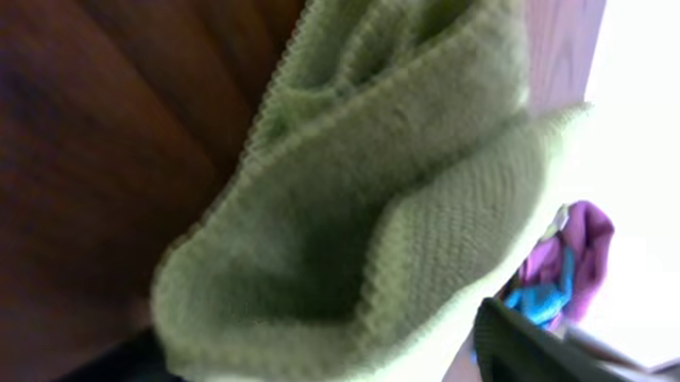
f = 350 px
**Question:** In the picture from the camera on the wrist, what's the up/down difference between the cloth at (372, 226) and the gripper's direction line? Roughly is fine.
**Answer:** up 0.03 m

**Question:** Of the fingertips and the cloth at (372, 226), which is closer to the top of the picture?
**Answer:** the cloth at (372, 226)

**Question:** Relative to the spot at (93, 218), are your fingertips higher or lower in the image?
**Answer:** lower

